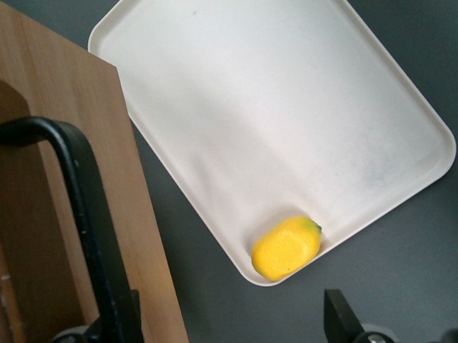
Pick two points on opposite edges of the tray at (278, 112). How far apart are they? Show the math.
Physical size ≈ 26.8 cm
Opposite edges: (167, 168), (366, 27)
Apparent size = √((366 - 167)² + (168 - 27)²) = 244 px
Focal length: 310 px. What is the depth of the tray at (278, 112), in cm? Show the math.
Distance = focal length × physical size / apparent size = 310 × 26.8 / 244 = 34.0 cm
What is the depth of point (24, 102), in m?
0.136
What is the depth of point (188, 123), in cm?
36.9
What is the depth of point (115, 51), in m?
0.382
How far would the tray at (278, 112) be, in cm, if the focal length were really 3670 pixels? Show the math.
Distance = focal length × physical size / apparent size = 3670 × 26.8 / 244 = 403.1 cm
